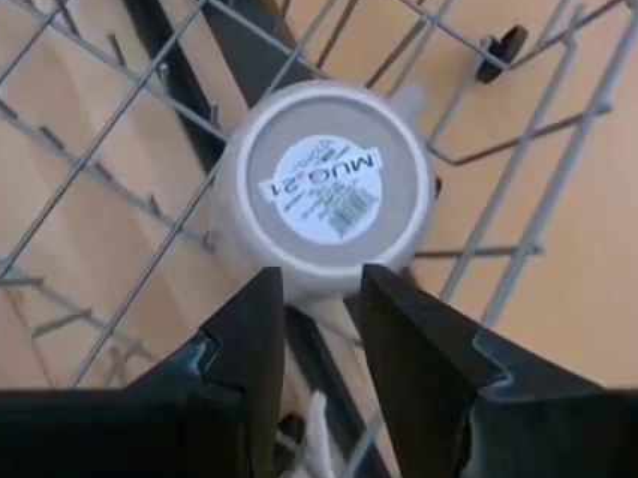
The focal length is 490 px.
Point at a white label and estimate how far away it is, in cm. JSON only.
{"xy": [322, 189], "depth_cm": 19.2}
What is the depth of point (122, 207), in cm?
31.7
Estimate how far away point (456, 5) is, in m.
0.358
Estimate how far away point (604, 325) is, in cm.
35.3
